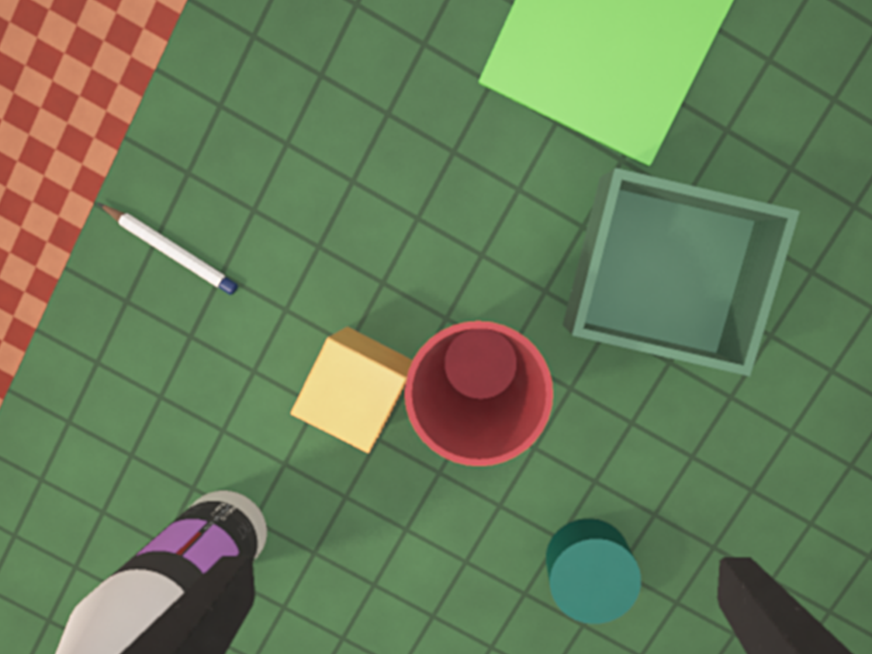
[request] How much further along its pointing direction must the tool tip go to reach the level of the pencil? Use cm. Leave out the unit.
[reply] 23.2
[request] How much further along its pointing direction must the tool tip go to reach the level of the cap? Use cm. Leave out the unit.
[reply] 20.3
[request] How much further along its pointing direction must the tool tip go to reach the level of the cup? Use cm. Leave out the unit.
[reply] 23.1
[request] How much further along its pointing direction must the tool tip go to reach the level of the bottle? Use cm. Leave out the unit.
[reply] 12.2
[request] How much further along its pointing direction must the tool tip go to reach the level of the tray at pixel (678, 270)? Use cm. Leave out the unit.
[reply] 23.4
[request] How much further along its pointing direction must the tool tip go to reach the level of the tile at pixel (609, 44)? Use cm. Leave out the unit.
[reply] 23.8
